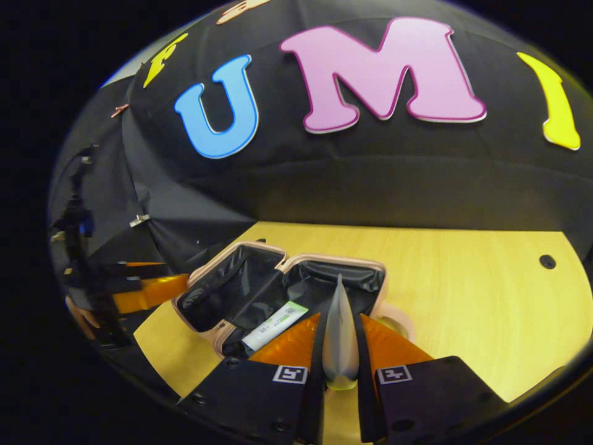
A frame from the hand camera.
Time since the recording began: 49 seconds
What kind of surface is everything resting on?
Everything is on a yellowish, wood-look tabletop.
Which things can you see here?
There is an open case with a black lining, a white and green tube inside it, a pointed pale grey item in the gripper, and colorful letters on a black backdrop.
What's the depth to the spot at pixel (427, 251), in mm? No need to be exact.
395mm
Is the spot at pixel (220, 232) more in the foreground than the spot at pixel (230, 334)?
no
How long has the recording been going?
49 seconds
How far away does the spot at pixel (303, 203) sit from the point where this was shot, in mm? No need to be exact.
575mm
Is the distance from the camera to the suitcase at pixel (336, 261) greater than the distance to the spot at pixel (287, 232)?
no
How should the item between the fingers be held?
Gently, without squeezing hard
